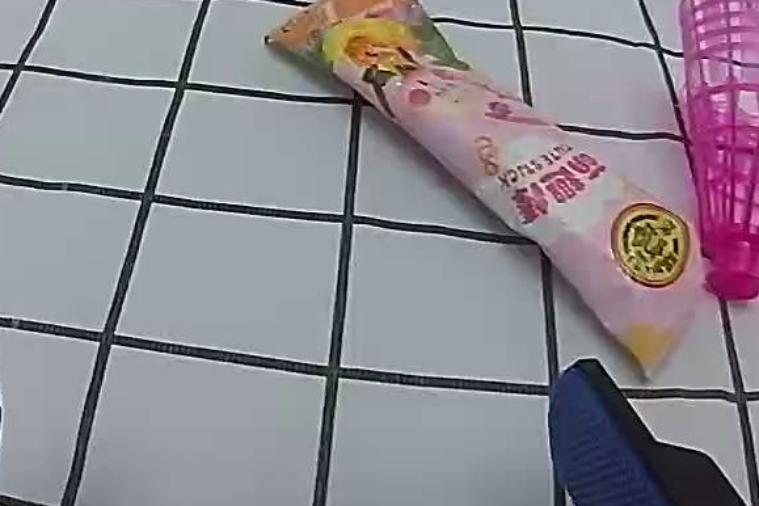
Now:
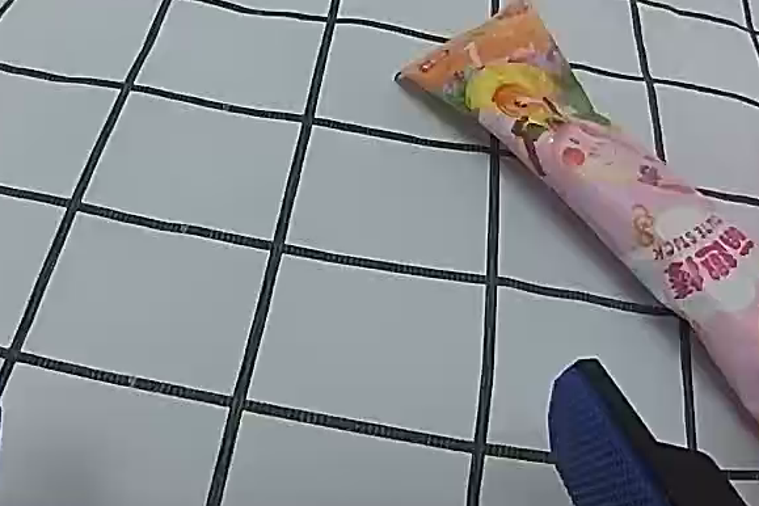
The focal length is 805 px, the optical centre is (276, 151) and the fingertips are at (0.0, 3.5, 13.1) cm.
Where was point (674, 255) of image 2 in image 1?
[519, 182]
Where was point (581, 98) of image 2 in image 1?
[441, 47]
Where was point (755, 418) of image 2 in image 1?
[614, 336]
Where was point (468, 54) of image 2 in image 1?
[325, 12]
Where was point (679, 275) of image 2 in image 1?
[525, 201]
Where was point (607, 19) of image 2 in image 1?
out of view
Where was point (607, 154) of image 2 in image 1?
[457, 93]
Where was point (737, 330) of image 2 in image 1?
[586, 250]
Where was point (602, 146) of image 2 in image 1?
[453, 86]
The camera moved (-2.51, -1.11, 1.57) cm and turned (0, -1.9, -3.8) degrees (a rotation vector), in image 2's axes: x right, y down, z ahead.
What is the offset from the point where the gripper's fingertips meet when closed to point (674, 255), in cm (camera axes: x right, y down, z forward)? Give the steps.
In image 1: (519, 182)
Lens distortion: too large to triangulate
Depth by eye: about 15.1 cm
Right of the camera: about 8.2 cm
Down from the camera: about 2.2 cm
Offset = (right, down, depth) - fingertips = (8.2, 2.2, 15.1) - (0.0, 3.5, 13.1) = (8.2, -1.3, 2.0) cm
If I closed now, would that point be between the fingertips? no
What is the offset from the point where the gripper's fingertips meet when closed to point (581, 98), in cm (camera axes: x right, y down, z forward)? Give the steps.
In image 1: (441, 47)
Lens distortion: too large to triangulate
Depth by eye: about 19.6 cm
Right of the camera: about 7.8 cm
Down from the camera: about -1.3 cm
Offset = (right, down, depth) - fingertips = (7.8, -1.3, 19.6) - (0.0, 3.5, 13.1) = (7.8, -4.8, 6.5) cm
If I closed now, would that point be between the fingertips? no
